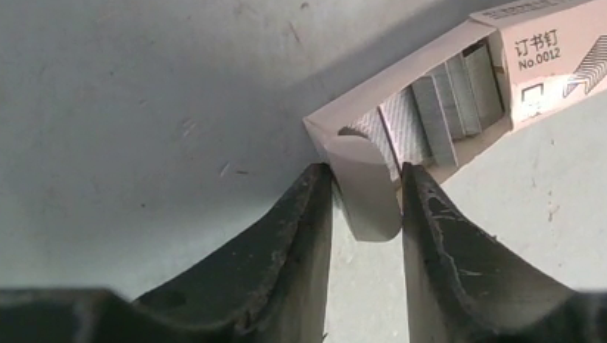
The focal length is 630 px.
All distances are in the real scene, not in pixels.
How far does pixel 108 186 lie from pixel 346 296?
0.073 m

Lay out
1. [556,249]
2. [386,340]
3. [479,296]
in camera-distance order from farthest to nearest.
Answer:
[556,249]
[386,340]
[479,296]

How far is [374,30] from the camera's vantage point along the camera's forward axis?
14.9 cm

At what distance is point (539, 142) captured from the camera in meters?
0.195

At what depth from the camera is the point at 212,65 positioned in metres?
0.131

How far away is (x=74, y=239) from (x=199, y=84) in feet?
0.126

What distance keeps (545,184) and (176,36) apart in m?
0.134

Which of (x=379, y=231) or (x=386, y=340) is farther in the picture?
(x=386, y=340)

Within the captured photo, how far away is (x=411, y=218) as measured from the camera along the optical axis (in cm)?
12.1

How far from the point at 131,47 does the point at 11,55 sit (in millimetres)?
20

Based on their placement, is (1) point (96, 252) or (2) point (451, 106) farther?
(2) point (451, 106)

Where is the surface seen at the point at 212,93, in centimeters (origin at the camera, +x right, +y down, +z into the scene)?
(-1.9, -1.6, 13.4)

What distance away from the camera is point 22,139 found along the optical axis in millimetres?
118

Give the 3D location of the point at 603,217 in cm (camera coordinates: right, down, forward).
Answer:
(11.2, 1.7, 22.8)

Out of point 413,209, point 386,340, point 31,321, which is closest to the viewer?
point 31,321

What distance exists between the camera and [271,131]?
144mm

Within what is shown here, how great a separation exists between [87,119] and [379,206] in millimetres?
65

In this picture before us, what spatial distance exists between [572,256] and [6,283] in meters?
0.182

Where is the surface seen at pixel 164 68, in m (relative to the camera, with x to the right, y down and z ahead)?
(-0.027, -0.020, 0.126)

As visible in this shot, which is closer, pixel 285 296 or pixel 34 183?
pixel 285 296

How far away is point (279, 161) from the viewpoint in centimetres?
14.7

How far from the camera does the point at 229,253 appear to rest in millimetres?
96

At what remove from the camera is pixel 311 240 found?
0.366ft
